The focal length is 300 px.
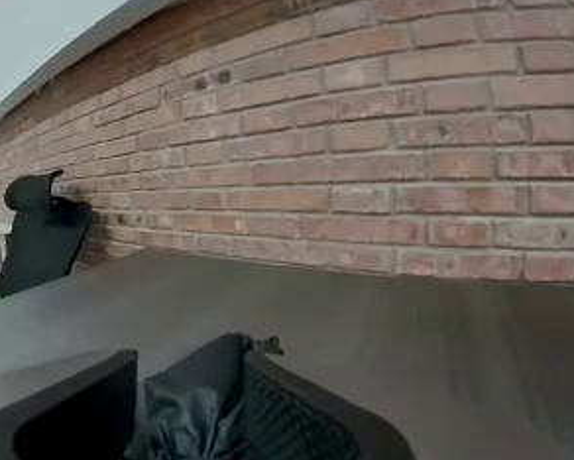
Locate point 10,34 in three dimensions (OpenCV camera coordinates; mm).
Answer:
(-1104, -851, 734)

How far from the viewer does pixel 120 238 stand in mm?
883

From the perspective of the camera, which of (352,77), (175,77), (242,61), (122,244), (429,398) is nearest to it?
(429,398)

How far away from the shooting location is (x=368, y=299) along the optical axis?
0.501 m

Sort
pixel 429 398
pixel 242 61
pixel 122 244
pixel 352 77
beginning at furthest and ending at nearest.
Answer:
pixel 122 244
pixel 242 61
pixel 352 77
pixel 429 398

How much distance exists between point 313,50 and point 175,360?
1.944 feet

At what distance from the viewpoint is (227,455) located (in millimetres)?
161

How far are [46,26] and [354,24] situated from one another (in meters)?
0.965

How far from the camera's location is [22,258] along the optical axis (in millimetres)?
824

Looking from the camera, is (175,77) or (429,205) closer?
(429,205)

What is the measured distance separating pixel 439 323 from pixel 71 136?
1221 millimetres

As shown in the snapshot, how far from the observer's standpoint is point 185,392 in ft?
0.636

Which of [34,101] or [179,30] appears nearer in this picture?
[179,30]

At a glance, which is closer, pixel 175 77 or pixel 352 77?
pixel 352 77

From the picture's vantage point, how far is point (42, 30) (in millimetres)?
646

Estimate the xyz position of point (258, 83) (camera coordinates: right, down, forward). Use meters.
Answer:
(-0.049, -0.315, 0.601)

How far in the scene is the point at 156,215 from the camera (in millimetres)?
795

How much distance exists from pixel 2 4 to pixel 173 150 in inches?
50.12

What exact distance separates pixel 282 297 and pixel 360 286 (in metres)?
0.147

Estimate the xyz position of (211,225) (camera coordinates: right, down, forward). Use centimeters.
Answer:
(-18.7, -1.1, 72.8)

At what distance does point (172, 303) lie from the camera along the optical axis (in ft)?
1.609

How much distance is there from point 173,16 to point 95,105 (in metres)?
0.428

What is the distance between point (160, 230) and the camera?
0.803 metres
